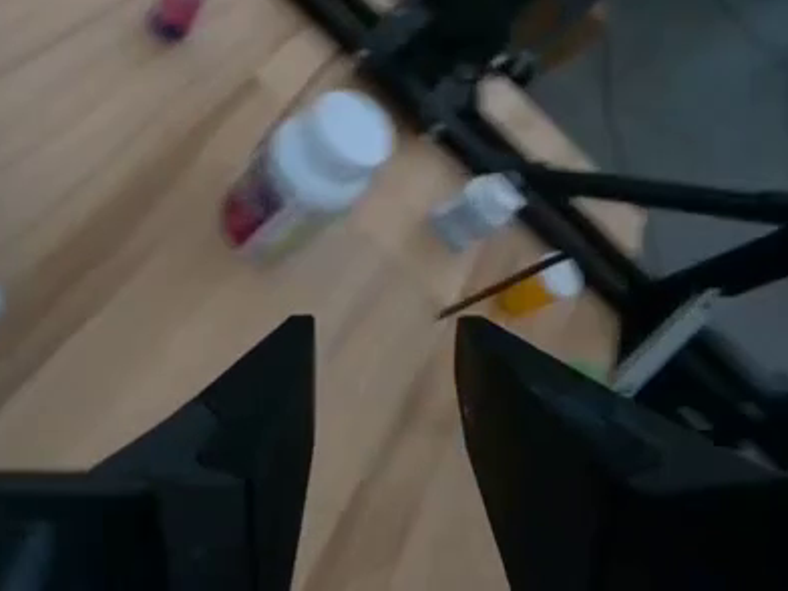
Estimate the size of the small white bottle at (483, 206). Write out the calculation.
Real size ≈ 8.5 cm
Endpoints: (443, 239), (512, 183)
Size in the image = √((512 − 443)² + (239 − 183)²) = 89 px
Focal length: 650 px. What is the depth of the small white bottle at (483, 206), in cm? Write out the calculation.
Distance = focal length × real size / size in the image = 650 × 8.5 / 89 = 62.1 cm
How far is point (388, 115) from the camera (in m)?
0.677
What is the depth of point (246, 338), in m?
0.431
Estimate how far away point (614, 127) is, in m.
2.921
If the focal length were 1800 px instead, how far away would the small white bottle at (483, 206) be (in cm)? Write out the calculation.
Distance = focal length × real size / size in the image = 1800 × 8.5 / 89 = 171.9 cm
